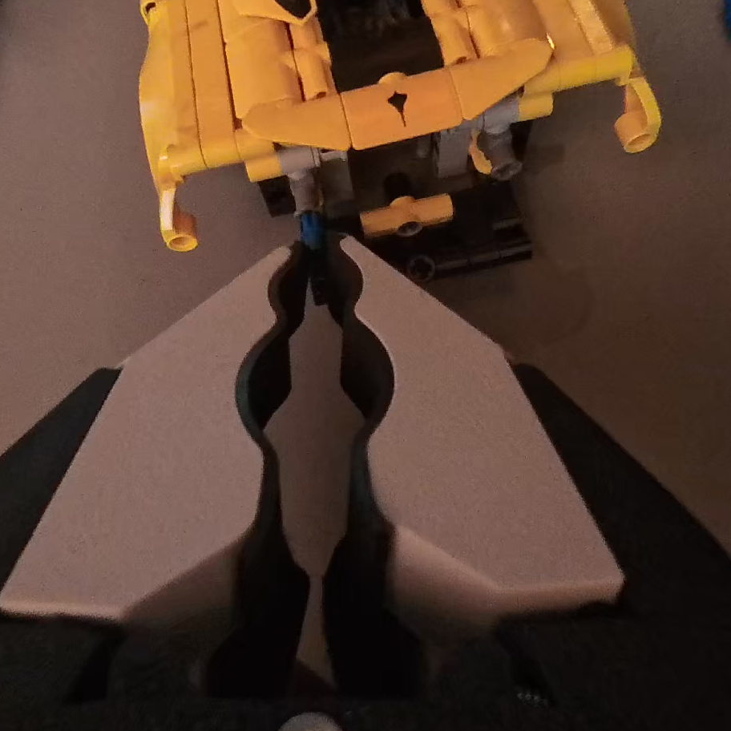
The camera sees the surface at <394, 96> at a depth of 5.3 inches.
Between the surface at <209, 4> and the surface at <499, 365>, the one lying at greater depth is the surface at <209, 4>.
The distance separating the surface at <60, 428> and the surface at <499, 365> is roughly 2.4 inches.
